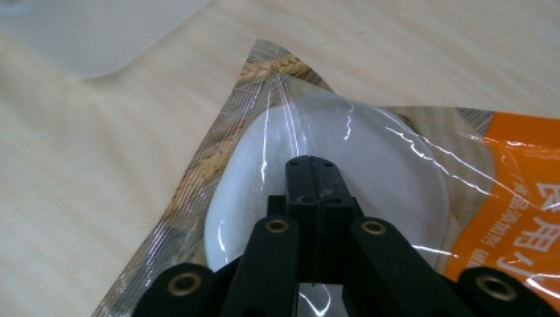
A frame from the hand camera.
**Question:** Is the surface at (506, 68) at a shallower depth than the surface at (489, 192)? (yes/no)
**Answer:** No.

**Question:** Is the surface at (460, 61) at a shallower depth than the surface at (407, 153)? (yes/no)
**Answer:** No.

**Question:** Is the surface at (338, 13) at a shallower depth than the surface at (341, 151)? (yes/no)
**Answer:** No.

